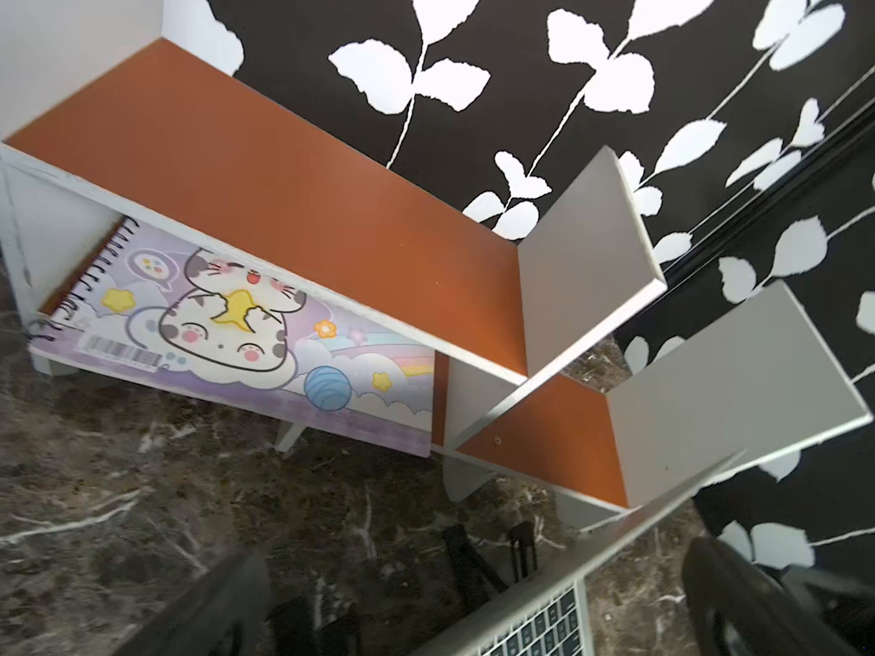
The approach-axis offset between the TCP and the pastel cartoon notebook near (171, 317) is 22.0 centimeters.
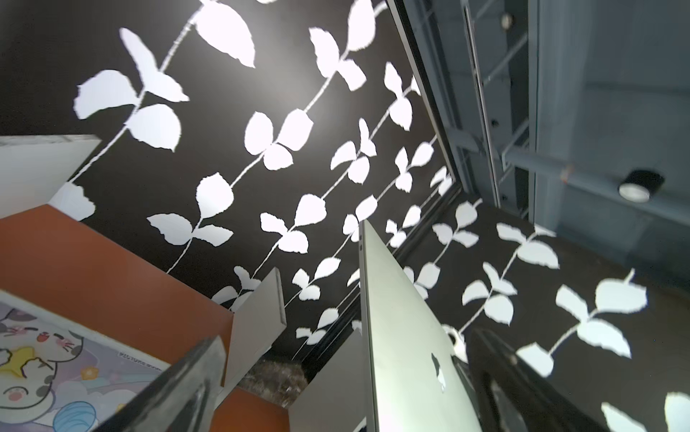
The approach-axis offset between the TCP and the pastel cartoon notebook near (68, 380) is 12.2 centimeters.
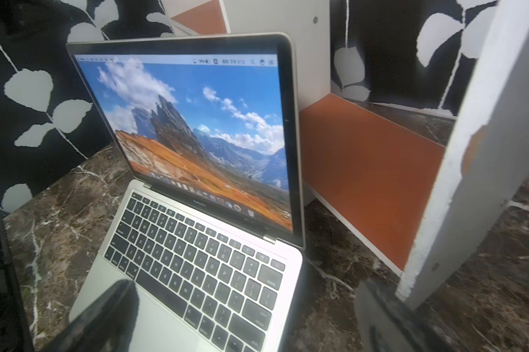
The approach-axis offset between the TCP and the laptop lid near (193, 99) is 15.4 centimeters.
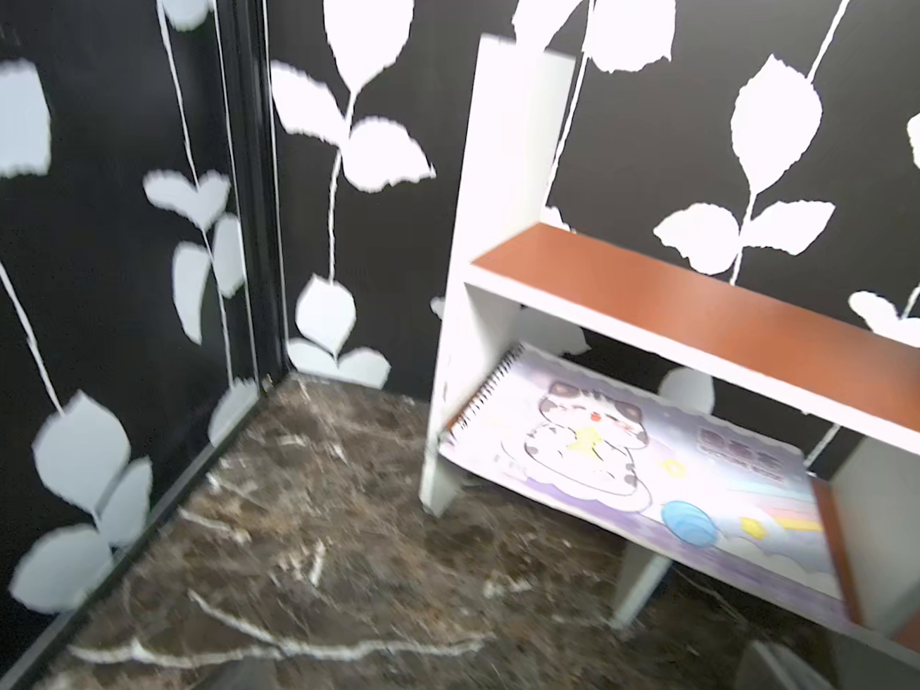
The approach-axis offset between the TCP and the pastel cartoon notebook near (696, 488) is 23.6 centimeters.
